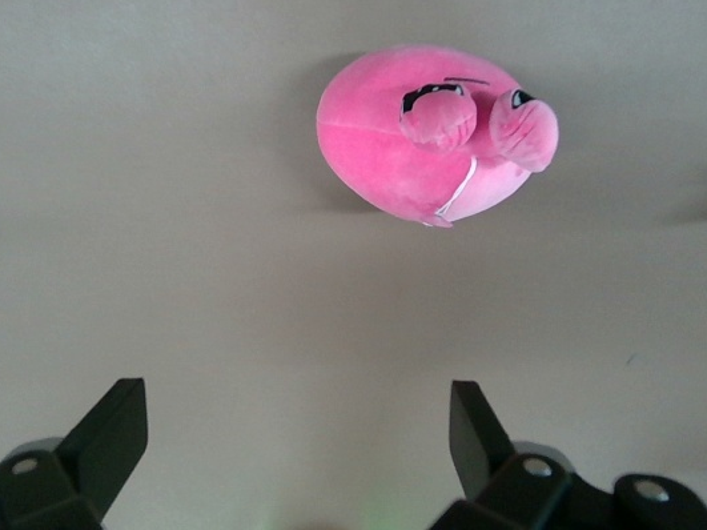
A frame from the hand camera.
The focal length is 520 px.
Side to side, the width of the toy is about 0.170m.
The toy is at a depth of 0.338m.
